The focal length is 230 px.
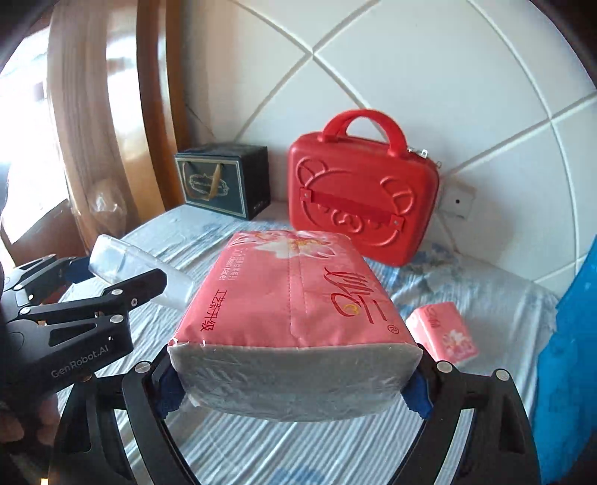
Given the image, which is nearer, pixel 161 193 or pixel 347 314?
pixel 347 314

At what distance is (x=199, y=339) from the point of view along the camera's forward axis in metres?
0.069

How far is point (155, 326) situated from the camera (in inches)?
13.81

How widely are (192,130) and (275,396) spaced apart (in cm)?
85.2

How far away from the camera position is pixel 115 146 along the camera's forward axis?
1.025 m

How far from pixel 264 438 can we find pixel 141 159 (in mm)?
918

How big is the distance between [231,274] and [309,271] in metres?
0.038

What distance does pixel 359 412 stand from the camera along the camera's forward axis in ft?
0.265

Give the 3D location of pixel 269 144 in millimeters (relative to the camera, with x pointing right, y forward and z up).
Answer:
(-69, 601, 314)

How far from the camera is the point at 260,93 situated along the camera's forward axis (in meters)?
0.512

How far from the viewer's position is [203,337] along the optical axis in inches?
2.75

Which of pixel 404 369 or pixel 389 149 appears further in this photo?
pixel 389 149

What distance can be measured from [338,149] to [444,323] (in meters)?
0.340

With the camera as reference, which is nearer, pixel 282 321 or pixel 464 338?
pixel 282 321

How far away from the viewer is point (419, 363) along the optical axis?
0.075 meters

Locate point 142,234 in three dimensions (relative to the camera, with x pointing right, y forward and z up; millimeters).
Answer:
(-449, 576, 58)

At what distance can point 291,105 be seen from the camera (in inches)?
19.77

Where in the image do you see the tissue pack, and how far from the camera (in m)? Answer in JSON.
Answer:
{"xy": [295, 299], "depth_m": 0.092}
